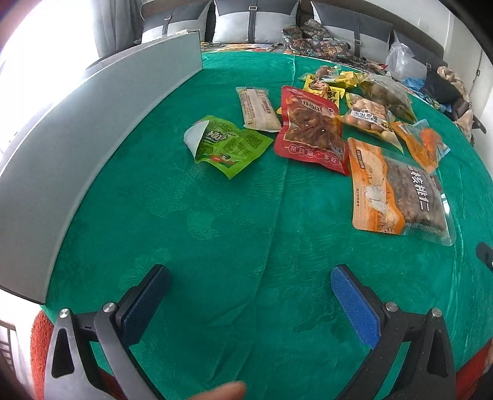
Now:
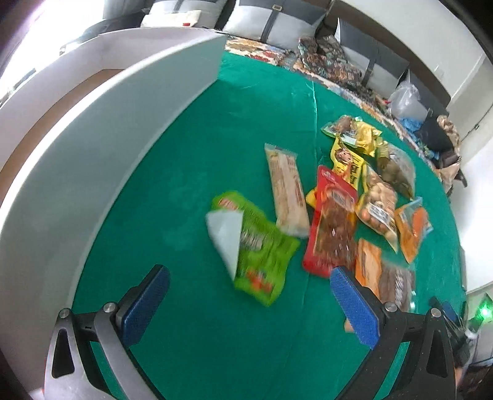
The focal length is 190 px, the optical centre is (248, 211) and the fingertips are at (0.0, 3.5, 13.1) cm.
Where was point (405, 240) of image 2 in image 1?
[416, 150]
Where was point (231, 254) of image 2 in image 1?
[195, 143]
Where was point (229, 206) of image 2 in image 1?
[198, 122]
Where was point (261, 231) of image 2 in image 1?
[227, 131]
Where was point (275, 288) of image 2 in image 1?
[238, 163]
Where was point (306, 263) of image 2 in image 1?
[277, 149]
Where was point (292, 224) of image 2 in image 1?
[258, 123]
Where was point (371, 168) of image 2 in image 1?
[355, 94]
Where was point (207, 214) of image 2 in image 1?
[184, 133]
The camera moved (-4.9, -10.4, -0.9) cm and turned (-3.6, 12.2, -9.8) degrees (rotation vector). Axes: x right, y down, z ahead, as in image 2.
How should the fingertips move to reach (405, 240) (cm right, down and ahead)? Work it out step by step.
Match in image 1: (416, 150)
Lens distortion: too large to triangulate
Depth ≈ 22.1 cm
Right of the camera ≈ 24.7 cm
Down from the camera ≈ 4.6 cm
From the fingertips = (right, down, depth) − fingertips = (24.7, 4.6, 22.1) − (0.0, 3.5, 13.1) = (24.7, 1.1, 9.0) cm
Between the fingers? no
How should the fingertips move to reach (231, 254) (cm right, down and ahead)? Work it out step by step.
Match in image 1: (195, 143)
Lens distortion: small
With the camera's turn undone = (195, 143) rotated by (3.6, -12.2, 9.8) degrees = (161, 110)
Disparity in y = 110 − 254 = -144 px
Pixels from centre = 110 − 211 = -101 px
Depth = (focal length × move down − pixels from centre × move ahead) ÷ disparity = (190 × (-10.4) − (-101) × (-0.9)) ÷ (-144) = (-1976 − 90.9) ÷ (-144) = -2066.9 ÷ (-144) = 14.4 cm
Right of the camera = (x − centre x) × depth ÷ focal length = (231 − 248) × 14.4 ÷ 190 = -1.3 cm
Down from the camera = (y − centre y) × depth ÷ focal length = (254 − 211) × 14.4 ÷ 190 = 3.3 cm
From the fingertips = (right, down, depth) − fingertips = (-1.3, 3.3, 14.4) − (0.0, 3.5, 13.1) = (-1.3, -0.2, 1.3) cm
Between the fingers? maybe
